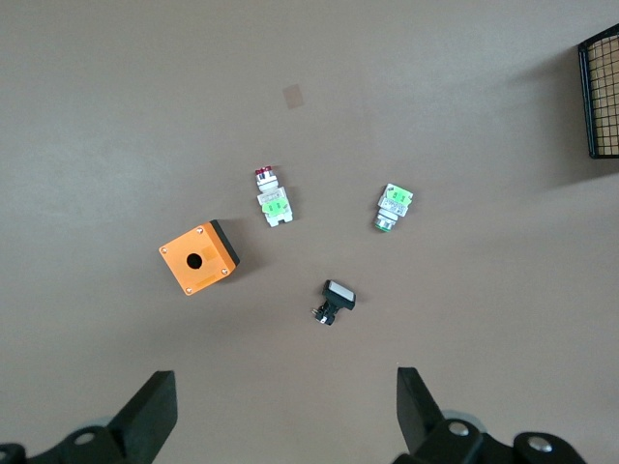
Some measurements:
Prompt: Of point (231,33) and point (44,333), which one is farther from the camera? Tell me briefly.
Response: It's point (44,333).

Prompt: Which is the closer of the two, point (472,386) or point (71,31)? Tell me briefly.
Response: Point (71,31) is nearer.

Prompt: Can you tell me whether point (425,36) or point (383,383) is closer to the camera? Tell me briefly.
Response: It's point (425,36).

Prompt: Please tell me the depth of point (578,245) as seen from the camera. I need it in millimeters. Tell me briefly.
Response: The camera is 546 mm from point (578,245).

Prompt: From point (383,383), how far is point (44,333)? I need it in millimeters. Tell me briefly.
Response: It's about 551 mm.

